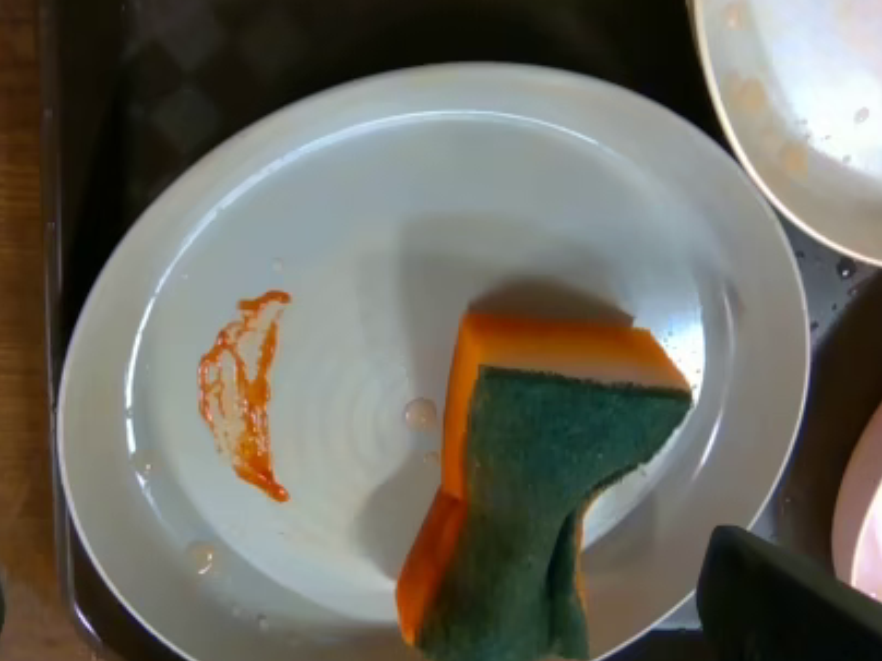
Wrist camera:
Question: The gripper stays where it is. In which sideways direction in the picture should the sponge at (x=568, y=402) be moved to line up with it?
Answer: Left

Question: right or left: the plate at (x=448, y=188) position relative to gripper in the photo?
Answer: Right

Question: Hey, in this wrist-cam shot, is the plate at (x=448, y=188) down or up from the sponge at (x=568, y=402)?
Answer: Up

